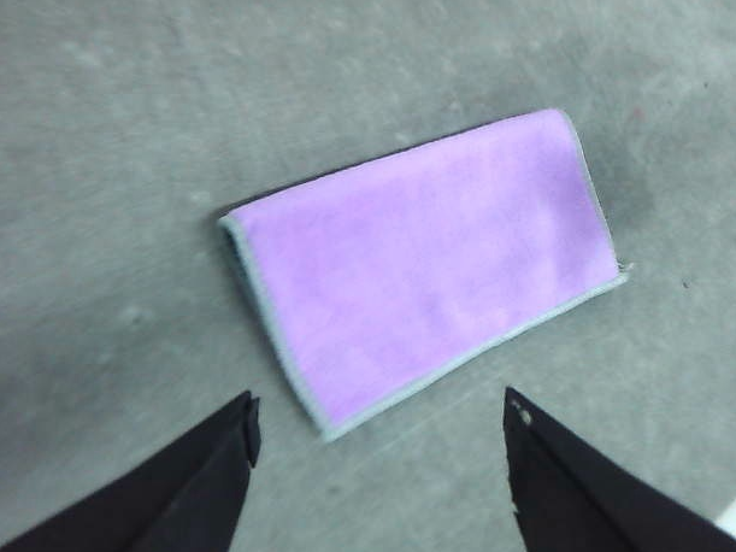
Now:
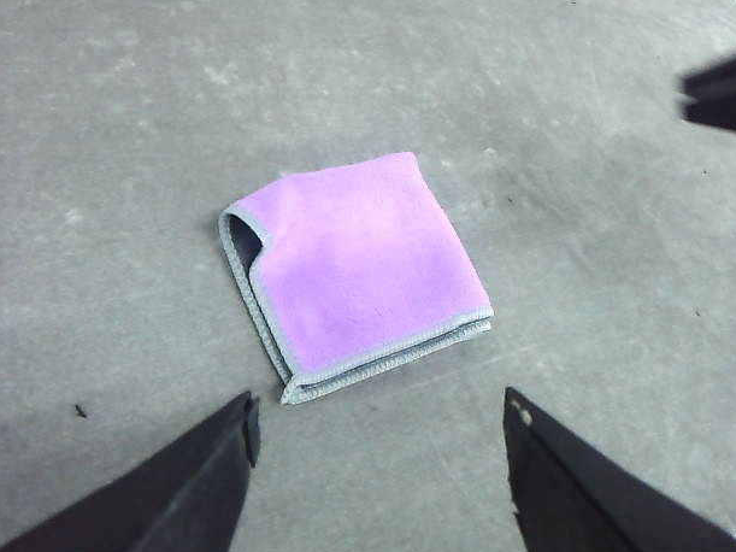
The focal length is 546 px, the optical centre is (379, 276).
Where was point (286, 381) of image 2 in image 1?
hidden
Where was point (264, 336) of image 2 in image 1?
hidden
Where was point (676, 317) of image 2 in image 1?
[663, 296]
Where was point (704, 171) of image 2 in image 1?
[706, 88]
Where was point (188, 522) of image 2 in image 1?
on the gripper
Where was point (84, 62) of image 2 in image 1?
out of view
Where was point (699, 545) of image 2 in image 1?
on the gripper
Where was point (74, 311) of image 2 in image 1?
out of view
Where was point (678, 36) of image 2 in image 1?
out of view
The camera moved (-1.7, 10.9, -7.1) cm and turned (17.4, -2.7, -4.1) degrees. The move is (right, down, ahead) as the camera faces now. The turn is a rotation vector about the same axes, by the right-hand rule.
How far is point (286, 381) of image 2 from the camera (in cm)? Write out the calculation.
In image 1: hidden, so can't triangulate
Depth ≈ 28.8 cm
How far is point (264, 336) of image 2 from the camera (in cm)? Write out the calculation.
In image 1: hidden, so can't triangulate
Depth ≈ 29.4 cm
